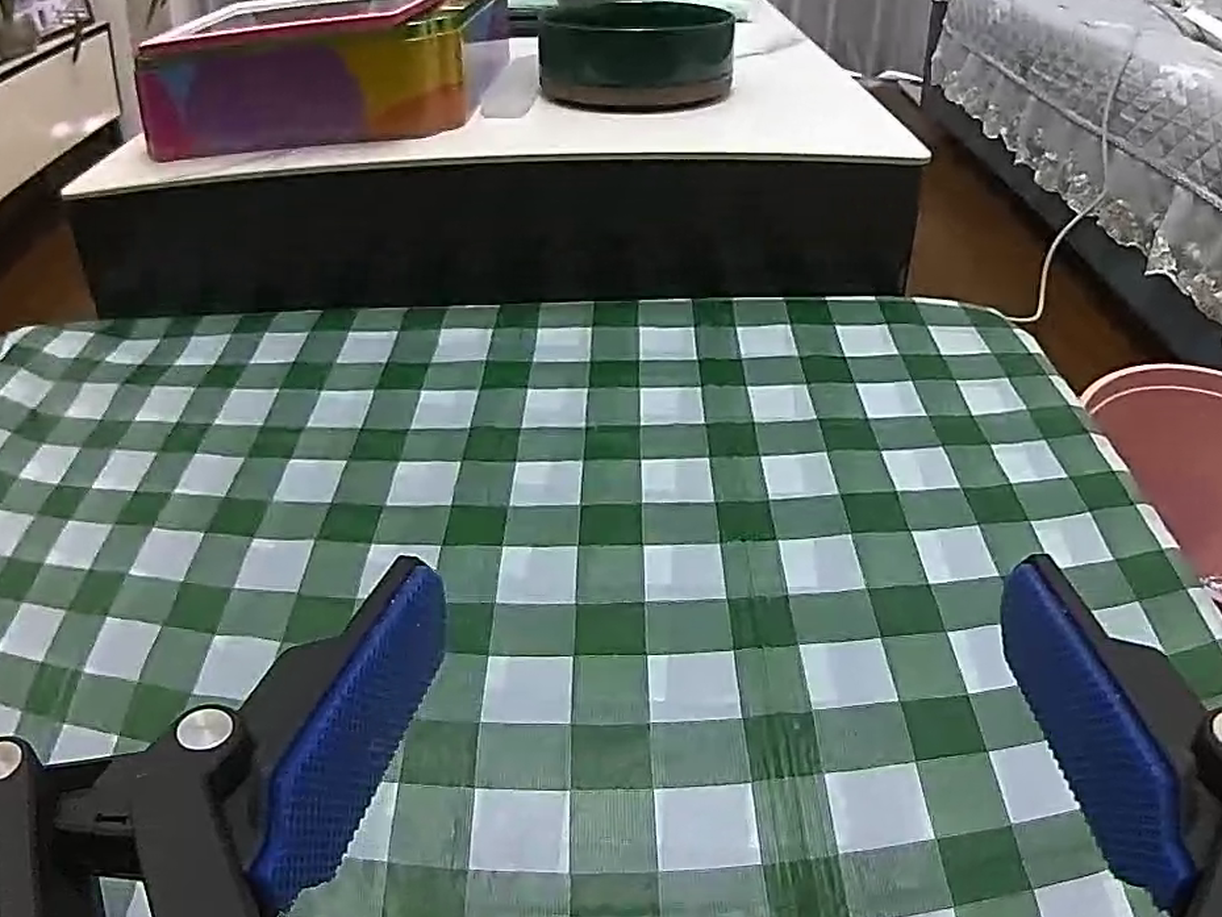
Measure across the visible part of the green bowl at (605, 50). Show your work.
Real span ≈ 13.5 cm
Edge pixels: (538, 51), (732, 51)
Apparent span = 732 - 538 = 194 px
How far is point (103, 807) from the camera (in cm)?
5.5
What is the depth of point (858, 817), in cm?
23.3
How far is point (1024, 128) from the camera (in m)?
1.360
